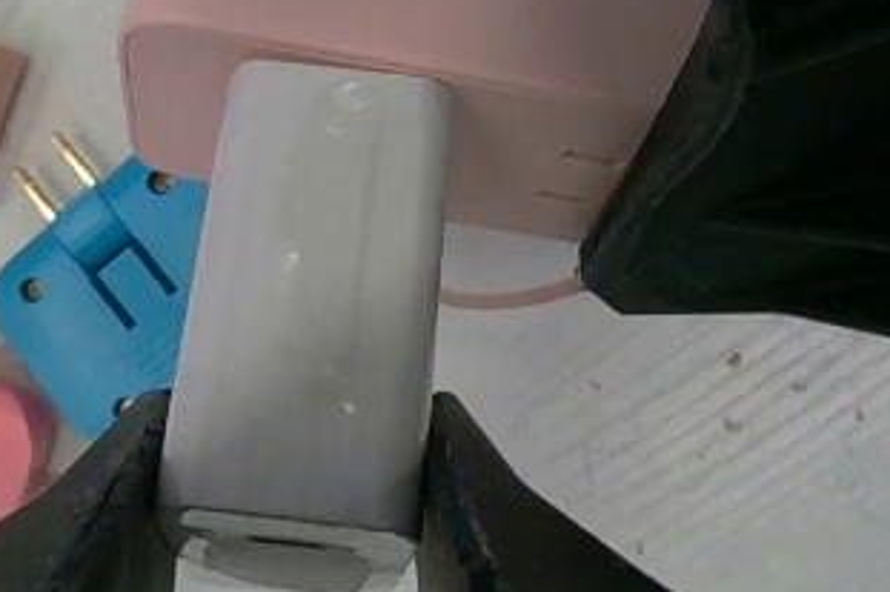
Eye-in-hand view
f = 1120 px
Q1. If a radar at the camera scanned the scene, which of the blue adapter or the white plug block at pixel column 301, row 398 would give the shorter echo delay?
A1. The white plug block.

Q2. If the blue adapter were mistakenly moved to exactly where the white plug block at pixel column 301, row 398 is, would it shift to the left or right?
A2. Right.

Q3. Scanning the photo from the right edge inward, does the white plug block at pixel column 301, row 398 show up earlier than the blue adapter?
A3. Yes.

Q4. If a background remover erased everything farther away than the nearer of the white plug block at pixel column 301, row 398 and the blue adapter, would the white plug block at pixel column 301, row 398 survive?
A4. Yes.

